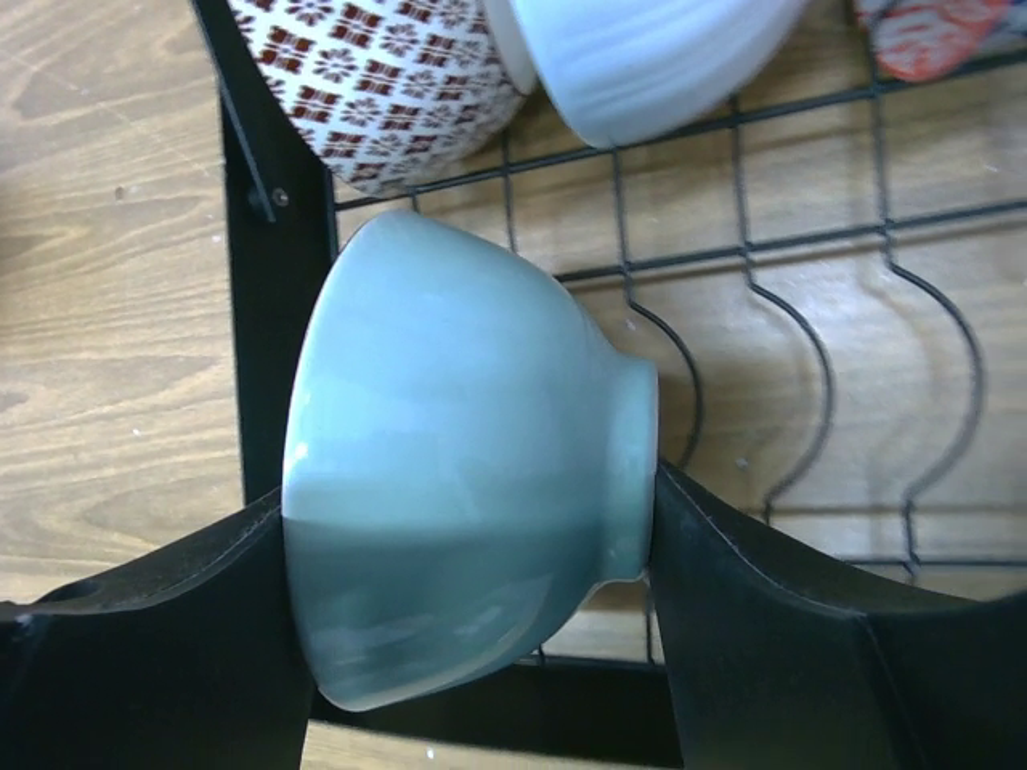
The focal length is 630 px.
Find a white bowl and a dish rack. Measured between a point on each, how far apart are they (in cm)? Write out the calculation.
White bowl: pixel (472, 432), depth ≈ 10.6 cm
Dish rack: pixel (572, 705), depth ≈ 17.7 cm
Gap in the image plane ≈ 8.5 cm
Depth gap = 17.7 − 10.6 = 7.1 cm
Straight-line distance = √(gap in the image plane² + depth gap²) = √(8.5² + 7.1²) = 11.1 cm
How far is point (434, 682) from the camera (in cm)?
11.6
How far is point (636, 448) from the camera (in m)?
0.12
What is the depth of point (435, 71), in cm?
14.5
